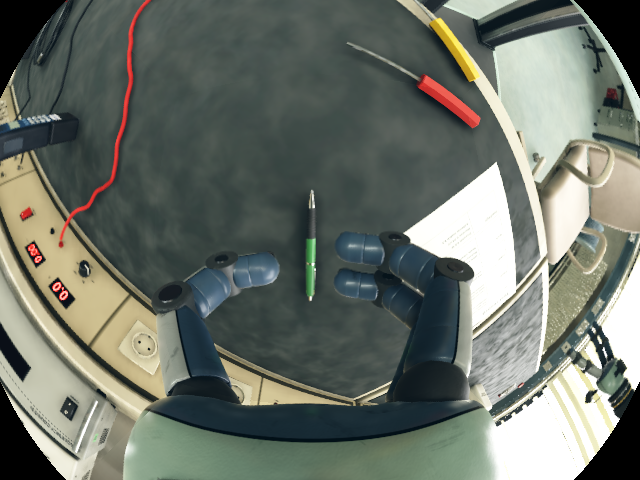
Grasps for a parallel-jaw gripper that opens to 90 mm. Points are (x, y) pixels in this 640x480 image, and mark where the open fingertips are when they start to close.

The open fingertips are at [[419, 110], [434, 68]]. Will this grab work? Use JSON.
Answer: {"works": true}

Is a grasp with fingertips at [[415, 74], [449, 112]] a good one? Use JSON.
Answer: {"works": false, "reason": "too_narrow"}

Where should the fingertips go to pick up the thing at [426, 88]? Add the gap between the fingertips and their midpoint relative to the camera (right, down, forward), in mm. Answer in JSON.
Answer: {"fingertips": [[411, 96], [423, 69]], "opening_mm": 38, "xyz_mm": [99, -159, 155]}

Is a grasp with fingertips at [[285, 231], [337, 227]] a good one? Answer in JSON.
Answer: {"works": true}

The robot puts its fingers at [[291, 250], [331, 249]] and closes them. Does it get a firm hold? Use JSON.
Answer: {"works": true}

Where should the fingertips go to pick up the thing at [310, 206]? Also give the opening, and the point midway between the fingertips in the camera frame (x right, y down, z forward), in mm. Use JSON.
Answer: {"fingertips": [[296, 252], [325, 252]], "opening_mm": 33, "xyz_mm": [-10, 14, 238]}

